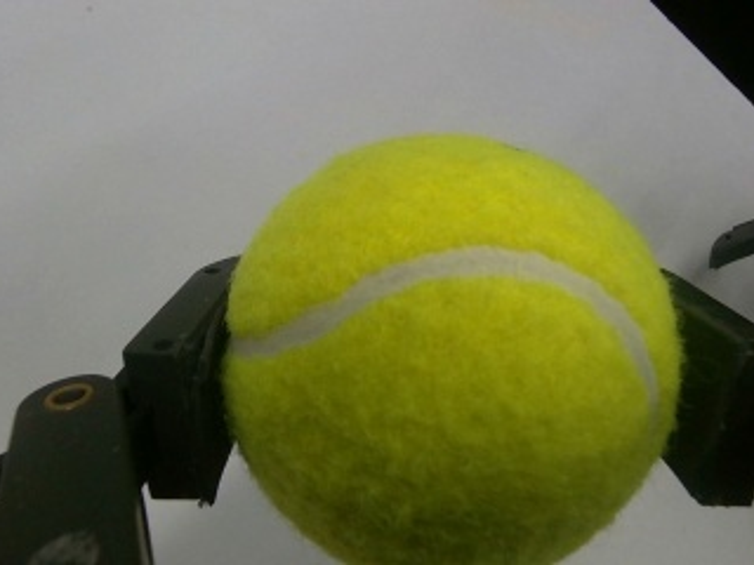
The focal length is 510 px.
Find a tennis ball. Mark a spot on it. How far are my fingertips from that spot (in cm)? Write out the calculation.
Where the fingertips would meet: at (420, 291), depth ≈ 11.2 cm
Tennis ball: at (453, 359), depth ≈ 5.8 cm
Ahead = object depth - fingertip depth = 5.8 - 11.2 = -5.4 cm
Right of the fingertips ≈ -0.1 cm
Down from the fingertips ≈ 0.7 cm
Distance = √(ahead² + right² + down²) = √((-5.4)² + (-0.1)² + 0.7²) = 5.4 cm
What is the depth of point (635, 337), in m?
0.063
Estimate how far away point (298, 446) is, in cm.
6.4
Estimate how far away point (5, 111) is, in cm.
21.4
